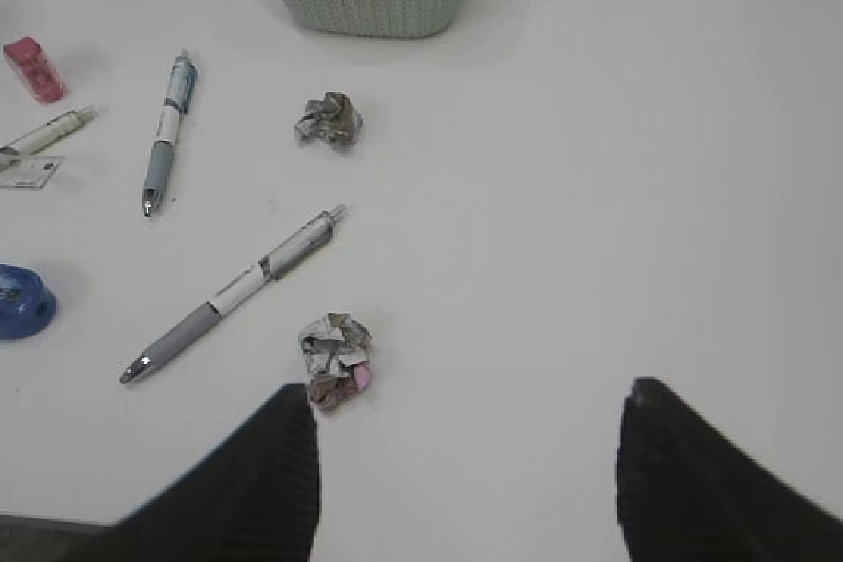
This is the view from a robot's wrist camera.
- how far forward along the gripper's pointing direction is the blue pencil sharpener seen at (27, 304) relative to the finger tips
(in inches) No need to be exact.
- about 9 in
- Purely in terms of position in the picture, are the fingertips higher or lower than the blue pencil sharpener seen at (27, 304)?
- lower
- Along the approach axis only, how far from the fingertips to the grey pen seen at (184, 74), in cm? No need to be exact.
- about 40 cm
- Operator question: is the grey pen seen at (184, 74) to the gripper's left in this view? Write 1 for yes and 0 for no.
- 1
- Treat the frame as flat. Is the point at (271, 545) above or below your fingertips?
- below
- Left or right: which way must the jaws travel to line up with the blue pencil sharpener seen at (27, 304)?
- left
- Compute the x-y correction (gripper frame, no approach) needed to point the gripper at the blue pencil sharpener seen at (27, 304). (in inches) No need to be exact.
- left 9 in, down 4 in
